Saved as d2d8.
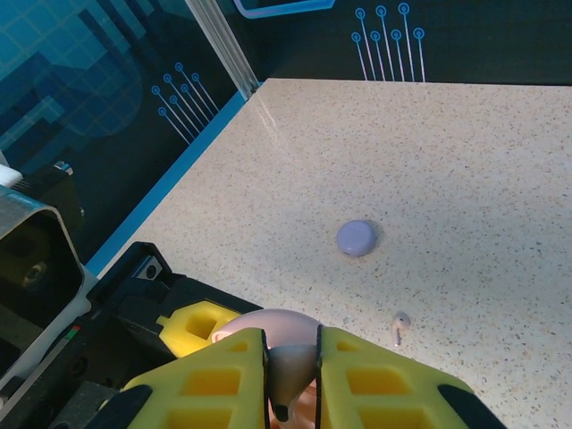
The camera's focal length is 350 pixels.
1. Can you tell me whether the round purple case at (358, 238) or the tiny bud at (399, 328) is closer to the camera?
The closer one is the tiny bud.
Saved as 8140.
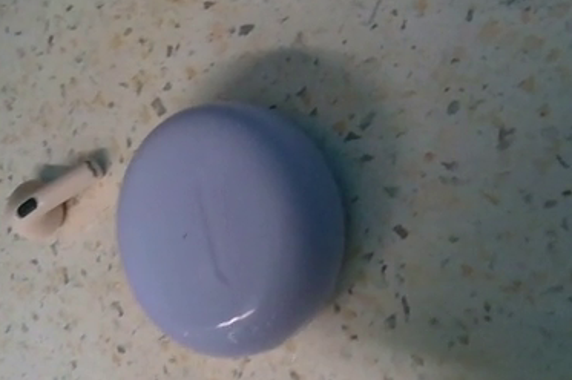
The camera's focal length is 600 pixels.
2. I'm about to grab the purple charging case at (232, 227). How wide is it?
It measures about 4.6 cm.
